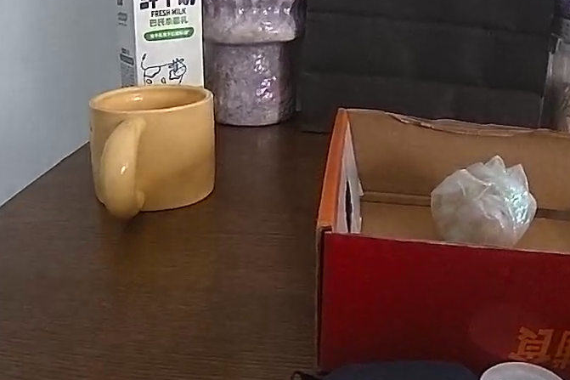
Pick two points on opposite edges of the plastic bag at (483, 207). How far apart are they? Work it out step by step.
True span ≈ 6.4 cm
Edges: (436, 225), (529, 191)
Span in pixels = √((529 − 436)² + (225 − 191)²) = 99 px
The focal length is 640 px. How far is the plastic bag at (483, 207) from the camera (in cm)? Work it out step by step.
Depth = focal length × true span ÷ span in pixels = 640 × 6.4 ÷ 99 = 41.4 cm
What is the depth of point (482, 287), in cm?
25.5
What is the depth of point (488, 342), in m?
0.270
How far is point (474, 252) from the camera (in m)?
0.247
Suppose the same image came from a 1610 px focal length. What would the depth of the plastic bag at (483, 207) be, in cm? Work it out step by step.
Depth = focal length × true span ÷ span in pixels = 1610 × 6.4 ÷ 99 = 104.1 cm
